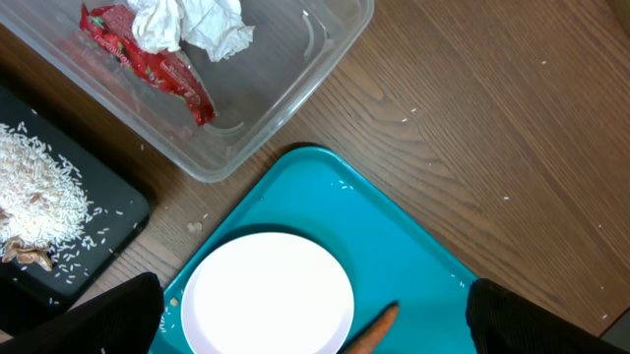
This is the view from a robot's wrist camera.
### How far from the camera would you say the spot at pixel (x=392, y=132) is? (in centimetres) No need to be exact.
about 35 cm

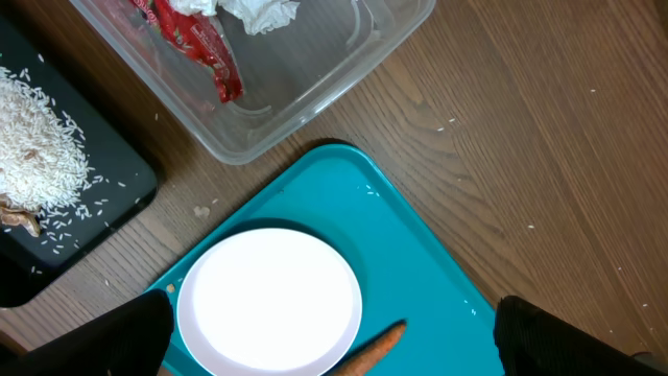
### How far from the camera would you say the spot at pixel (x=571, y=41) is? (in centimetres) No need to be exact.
about 35 cm

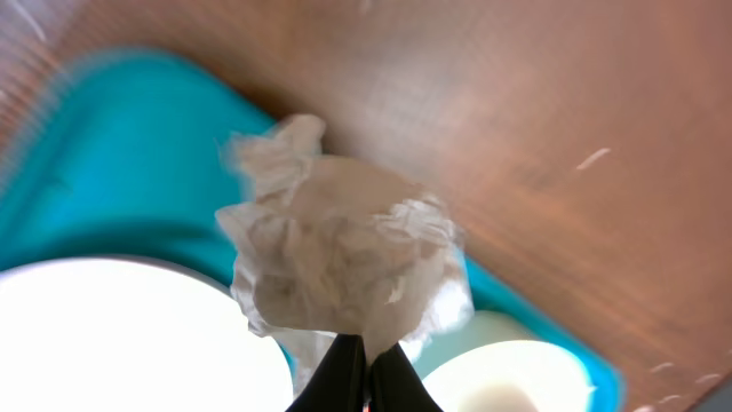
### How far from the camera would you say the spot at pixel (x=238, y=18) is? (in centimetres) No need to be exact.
about 18 cm

